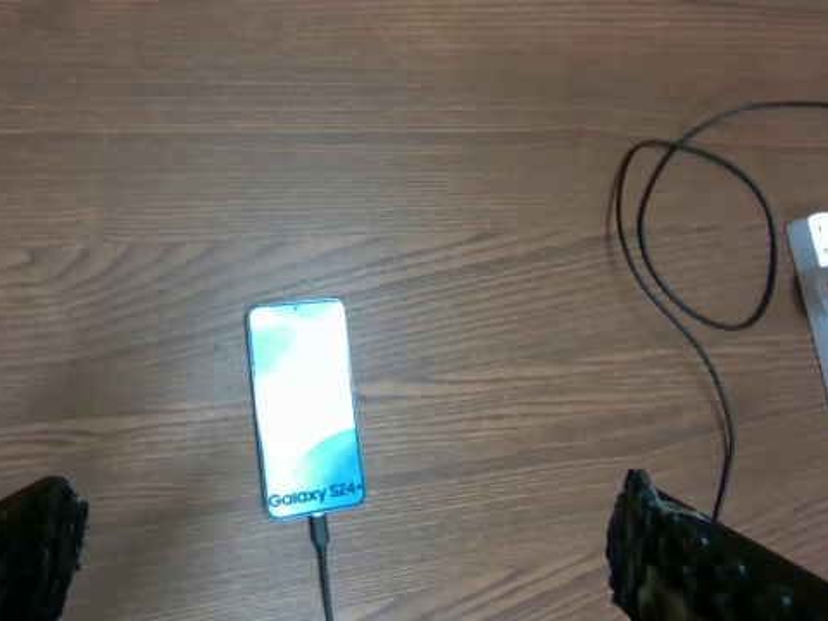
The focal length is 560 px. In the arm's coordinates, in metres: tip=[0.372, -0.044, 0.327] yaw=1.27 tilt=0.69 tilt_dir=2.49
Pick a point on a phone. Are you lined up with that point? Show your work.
Phone: pixel (304, 395)
Going straight down, the gripper lands at: (226, 438)
Offset right in the image ~ 0.055 m
Offset up in the image ~ 0.032 m
Image right, in the arm's axes = (cos(yaw), sin(yaw)) = (cos(1.27), sin(1.27)) = (0.296, 0.955)
Image up, in the arm's axes = (-sin(yaw), cos(yaw)) = (-0.955, 0.296)
Move = offset right * image right + offset up * image up = 0.055 * (0.296, 0.955) + 0.032 * (-0.955, 0.296) = (-0.014, 0.062) m
New position = tip + move = (0.372, -0.044) + (-0.014, 0.062) = (0.358, 0.018) m
Length of the move = sqrt((-0.014)**2 + 0.062**2) = 0.064 m
Lined up (within 0.02 m)? 0.064 >= 0.02, so no
